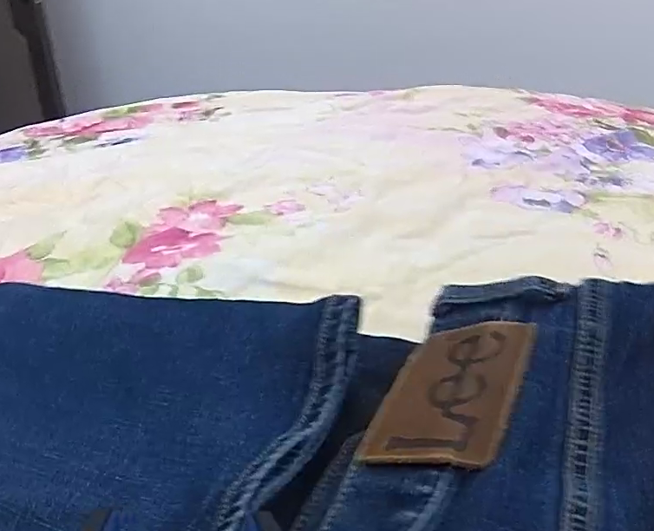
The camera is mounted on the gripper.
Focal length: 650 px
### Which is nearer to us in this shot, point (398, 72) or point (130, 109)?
point (130, 109)

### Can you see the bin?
nope

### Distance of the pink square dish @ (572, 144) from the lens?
The camera can't see the pink square dish from here.

